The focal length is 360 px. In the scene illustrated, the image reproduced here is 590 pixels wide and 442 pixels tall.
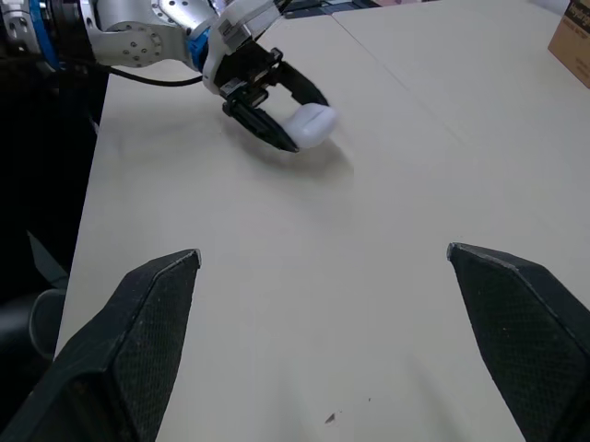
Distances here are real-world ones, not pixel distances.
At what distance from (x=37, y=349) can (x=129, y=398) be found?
1.246 feet

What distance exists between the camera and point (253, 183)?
0.341 m

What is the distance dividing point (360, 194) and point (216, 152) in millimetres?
157

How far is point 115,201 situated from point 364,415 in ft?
0.917

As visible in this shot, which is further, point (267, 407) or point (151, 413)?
point (267, 407)

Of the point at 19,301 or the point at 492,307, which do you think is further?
the point at 19,301

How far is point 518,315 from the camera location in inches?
2.84

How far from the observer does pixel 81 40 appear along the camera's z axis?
1.082 feet

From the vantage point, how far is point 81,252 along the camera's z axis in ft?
0.967

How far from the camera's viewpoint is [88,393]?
5.5 centimetres

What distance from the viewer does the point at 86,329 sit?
0.063 m

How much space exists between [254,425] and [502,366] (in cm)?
16.3

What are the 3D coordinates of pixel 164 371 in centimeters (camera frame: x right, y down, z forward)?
(-2.8, 3.1, 7.4)

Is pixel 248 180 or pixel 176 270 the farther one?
pixel 248 180

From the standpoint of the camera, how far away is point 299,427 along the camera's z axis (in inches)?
7.83

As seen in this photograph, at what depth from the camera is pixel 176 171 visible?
35.5 cm

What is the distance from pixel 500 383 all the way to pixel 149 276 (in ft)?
0.265

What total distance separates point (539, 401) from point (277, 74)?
0.348 metres

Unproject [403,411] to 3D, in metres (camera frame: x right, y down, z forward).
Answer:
(0.060, 0.106, 0.200)

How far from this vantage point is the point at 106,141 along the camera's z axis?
1.283ft

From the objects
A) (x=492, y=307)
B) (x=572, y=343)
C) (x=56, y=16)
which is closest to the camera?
(x=572, y=343)

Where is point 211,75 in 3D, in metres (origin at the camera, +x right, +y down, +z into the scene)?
(-0.081, -0.139, 0.335)

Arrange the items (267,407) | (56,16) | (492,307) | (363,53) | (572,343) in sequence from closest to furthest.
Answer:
(572,343) → (492,307) → (267,407) → (56,16) → (363,53)
